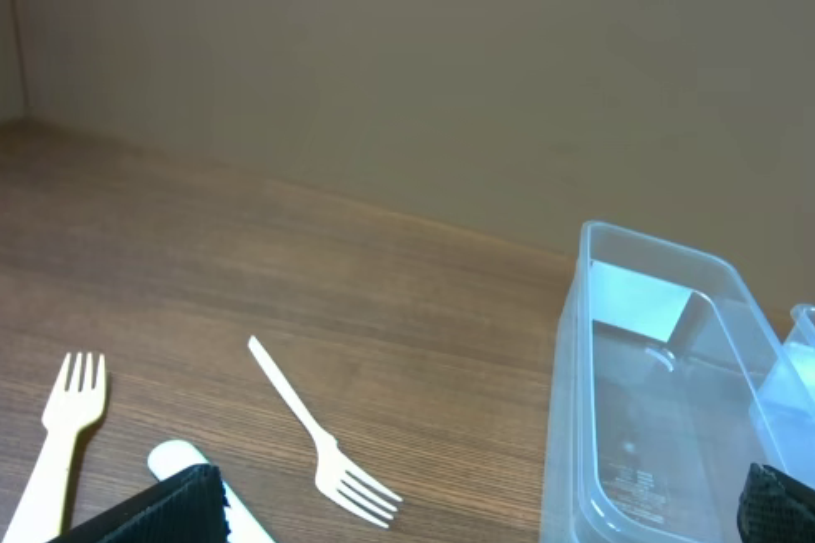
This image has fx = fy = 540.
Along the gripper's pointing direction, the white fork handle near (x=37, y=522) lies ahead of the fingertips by 9.4 cm.
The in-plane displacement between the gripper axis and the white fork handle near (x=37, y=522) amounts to 19.4 cm to the left and 11.5 cm down.
